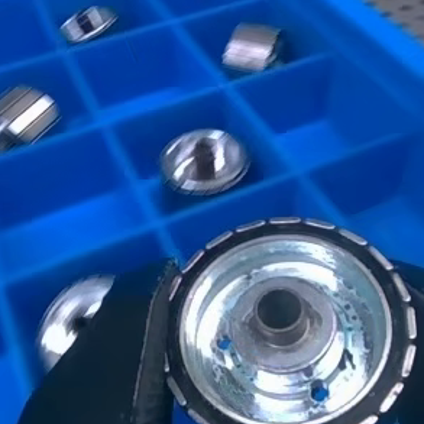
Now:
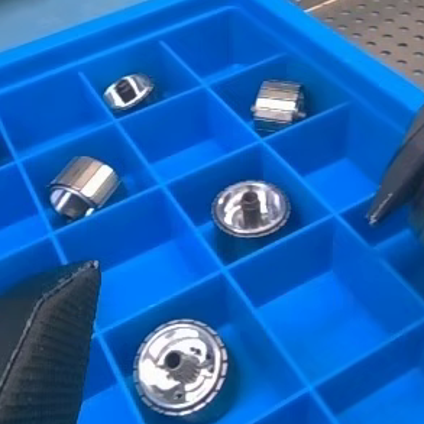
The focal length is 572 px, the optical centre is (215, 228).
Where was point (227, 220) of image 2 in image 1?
[178, 172]
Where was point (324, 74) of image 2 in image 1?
[307, 18]
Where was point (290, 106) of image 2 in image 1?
[265, 52]
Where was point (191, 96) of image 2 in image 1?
[156, 32]
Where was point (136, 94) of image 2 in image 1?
[96, 27]
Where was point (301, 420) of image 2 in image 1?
hidden
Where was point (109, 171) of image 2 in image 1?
[46, 105]
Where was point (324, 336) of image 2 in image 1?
hidden
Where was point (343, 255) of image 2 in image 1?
hidden
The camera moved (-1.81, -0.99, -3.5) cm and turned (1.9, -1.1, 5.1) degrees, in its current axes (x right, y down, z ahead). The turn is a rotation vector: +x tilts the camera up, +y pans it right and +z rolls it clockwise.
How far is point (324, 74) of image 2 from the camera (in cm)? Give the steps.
Same point in image 1: (307, 18)
Lens distortion: small
Corrected for the turn = (307, 18) rotated by (-1.9, 1.1, -5.1) degrees = (299, 31)
Shift in y = 31 - 74 = -43 px
Pixels from centre = 31 - 228 = -197 px
Depth = (focal length · move down - pixels from centre · move ahead) / shift = (572 · (-0.99) - (-197) · (-3.5)) / (-43) = (-566.28 - 689.5) / (-43) = -1255.78 / (-43) = 29.2 cm
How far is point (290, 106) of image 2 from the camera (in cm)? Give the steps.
Same point in image 1: (265, 52)
Lens distortion: small
Corrected for the turn = (265, 52) rotated by (-1.9, 1.1, -5.1) degrees = (261, 68)
Shift in y = 68 - 106 = -38 px
Pixels from centre = 68 - 228 = -160 px
Depth = (focal length · move down - pixels from centre · move ahead) / shift = (572 · (-0.99) - (-160) · (-3.5)) / (-38) = (-566.28 - 560) / (-38) = -1126.28 / (-38) = 29.6 cm
